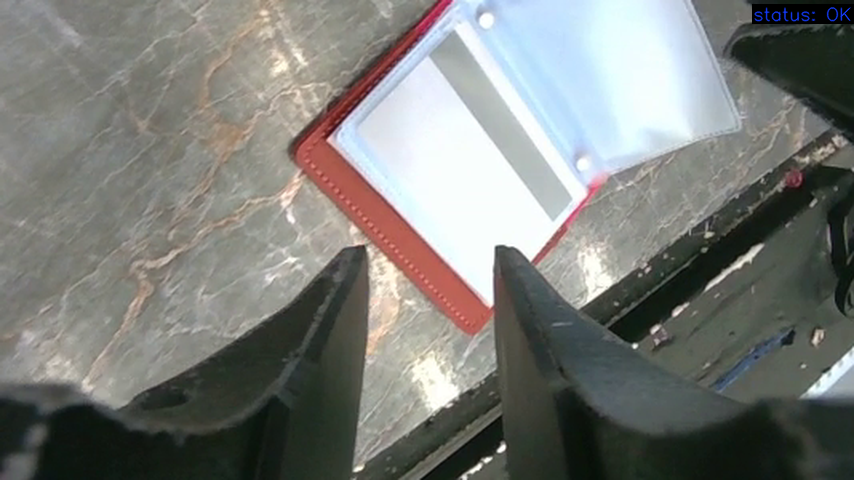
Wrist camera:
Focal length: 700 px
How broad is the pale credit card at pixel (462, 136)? That'd be about 5.7 cm.
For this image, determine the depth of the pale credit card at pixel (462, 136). Depth: 24.5 cm.
